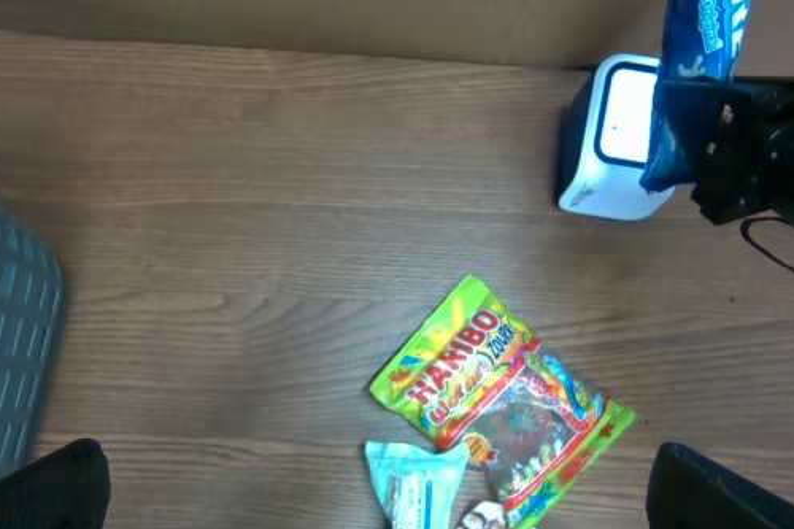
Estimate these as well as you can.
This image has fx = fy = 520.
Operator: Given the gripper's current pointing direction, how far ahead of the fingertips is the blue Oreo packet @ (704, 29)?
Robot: The blue Oreo packet @ (704, 29) is 0.288 metres ahead.
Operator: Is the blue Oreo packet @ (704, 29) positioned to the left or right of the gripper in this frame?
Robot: Easy: right.
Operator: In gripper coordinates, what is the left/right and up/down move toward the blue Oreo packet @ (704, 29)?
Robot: The alignment correction needed for the blue Oreo packet @ (704, 29) in the gripper's own frame is 0.208 metres to the right and 0.077 metres up.
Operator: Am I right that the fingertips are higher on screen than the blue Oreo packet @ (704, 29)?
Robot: No.
